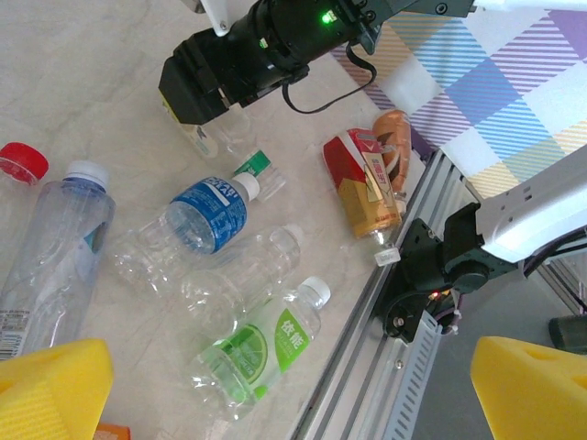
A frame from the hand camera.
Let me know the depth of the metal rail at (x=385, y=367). Approximately 443 millimeters.
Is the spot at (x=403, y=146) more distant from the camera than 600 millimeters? No
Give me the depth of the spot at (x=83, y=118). I'd estimate 351 millimeters.
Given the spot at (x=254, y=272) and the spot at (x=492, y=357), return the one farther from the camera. I think the spot at (x=254, y=272).
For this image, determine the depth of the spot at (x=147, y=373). It's about 302 millimeters away.
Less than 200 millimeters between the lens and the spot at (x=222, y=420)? No
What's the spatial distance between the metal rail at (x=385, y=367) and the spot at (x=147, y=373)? Close to 283 millimeters.
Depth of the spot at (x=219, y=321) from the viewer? Roughly 306 millimeters from the viewpoint.
